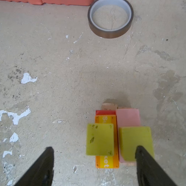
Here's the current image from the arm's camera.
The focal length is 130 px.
sideways offset the brown tape roll located at (x=110, y=16) vs gripper
Spell it out. -> Right by four centimetres.
On which side, left or right, of the fingers is the red block located at (x=104, y=112)? -> Right.
In the gripper's own coordinates, how far up or down is the orange block located at (x=106, y=161) from its approach axis? Spell it out. -> Down by six centimetres.
How far are you from the pink block located at (x=127, y=118)? Measure from the fingertips. Spell it out. -> Eight centimetres.
Must the end effector translate rightward to align with the orange block located at (x=106, y=161)? -> Yes.
Up or down, in the image from the gripper's camera, to point the fingers at the brown tape roll located at (x=110, y=16)? -> Up.
What's the depth to the brown tape roll located at (x=110, y=16)? Spell it out. -> Twenty-seven centimetres.
